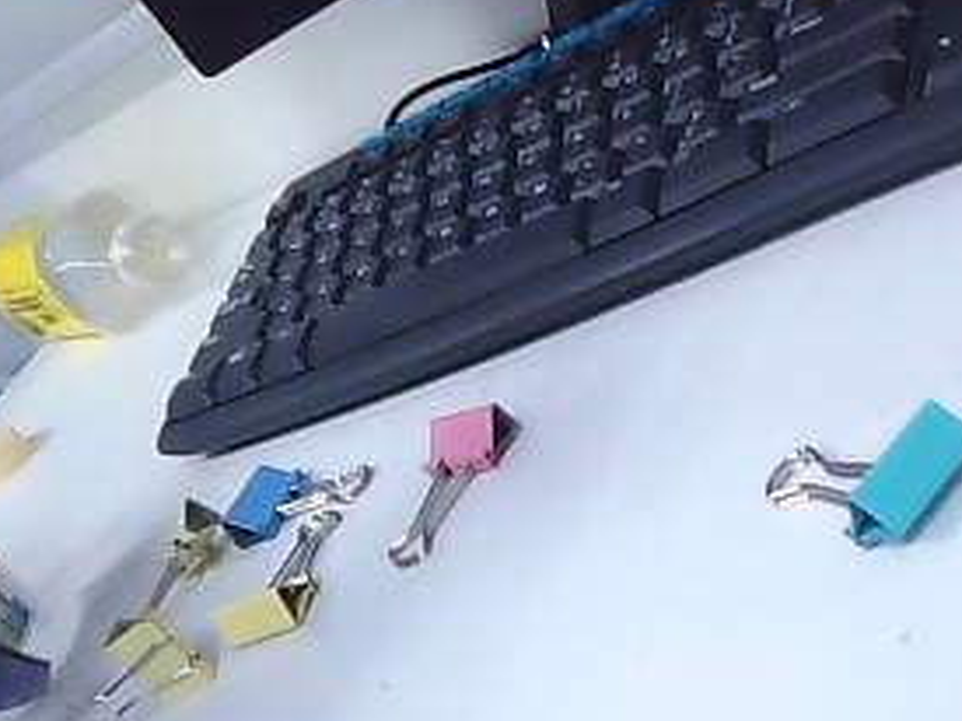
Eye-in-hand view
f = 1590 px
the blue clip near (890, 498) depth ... 11.2 in
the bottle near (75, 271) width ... 2.6 in
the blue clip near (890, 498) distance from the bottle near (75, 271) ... 21.2 in
